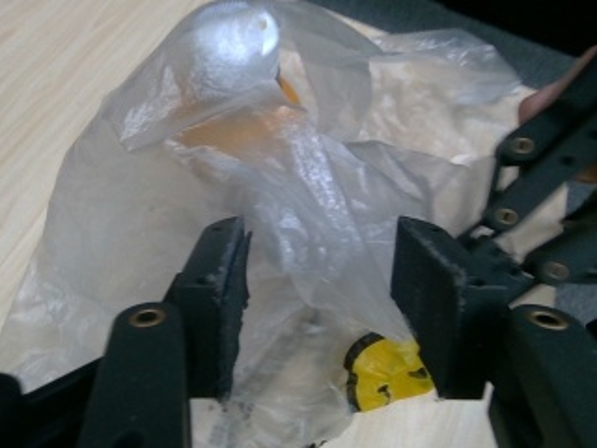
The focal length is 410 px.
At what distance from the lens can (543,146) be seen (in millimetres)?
128

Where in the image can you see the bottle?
[236,56]

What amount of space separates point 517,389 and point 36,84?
14.90 inches

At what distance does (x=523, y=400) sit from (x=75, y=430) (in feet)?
0.23

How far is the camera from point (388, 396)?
22.8 cm

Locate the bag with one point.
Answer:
(314,204)

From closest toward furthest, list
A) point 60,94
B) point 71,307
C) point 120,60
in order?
1. point 71,307
2. point 60,94
3. point 120,60

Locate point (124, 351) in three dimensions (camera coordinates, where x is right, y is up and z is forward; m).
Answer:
(-0.026, -0.019, 0.060)

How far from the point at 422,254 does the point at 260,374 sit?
0.560 ft

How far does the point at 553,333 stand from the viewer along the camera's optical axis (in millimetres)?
66

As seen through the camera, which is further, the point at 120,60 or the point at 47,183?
the point at 120,60

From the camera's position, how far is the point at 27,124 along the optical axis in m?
0.30

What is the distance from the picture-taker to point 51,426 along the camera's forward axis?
59 millimetres

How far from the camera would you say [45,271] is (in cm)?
24.8

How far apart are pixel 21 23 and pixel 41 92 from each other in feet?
0.28

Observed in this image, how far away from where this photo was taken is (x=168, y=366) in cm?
5.7

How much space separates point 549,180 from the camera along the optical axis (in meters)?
0.13

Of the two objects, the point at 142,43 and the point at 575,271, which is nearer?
the point at 575,271

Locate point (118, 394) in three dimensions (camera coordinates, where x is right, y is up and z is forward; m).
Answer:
(-0.024, -0.022, 0.052)
